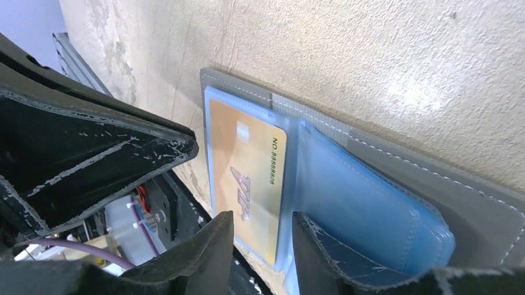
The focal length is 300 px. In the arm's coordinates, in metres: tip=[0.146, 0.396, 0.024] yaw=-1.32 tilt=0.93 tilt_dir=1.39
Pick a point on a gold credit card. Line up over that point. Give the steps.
Gold credit card: pixel (248, 140)
Going straight down, the gripper lands at: (276, 214)
Error right in the image: about -0.020 m
Error up in the image: about 0.035 m
Image right, in the arm's axes = (cos(yaw), sin(yaw)) = (cos(-1.32), sin(-1.32)) = (0.248, -0.969)
Image up, in the arm's axes = (-sin(yaw), cos(yaw)) = (0.969, 0.248)
Move = error right * image right + error up * image up = -0.020 * (0.248, -0.969) + 0.035 * (0.969, 0.248) = (0.029, 0.028) m
Goal = tip + move = (0.146, 0.396) + (0.029, 0.028) = (0.175, 0.424) m
Length of the move = sqrt(0.029^2 + 0.028^2) = 0.040 m
Lined up to begin with (within 0.02 m)? 0.040 >= 0.02, so no
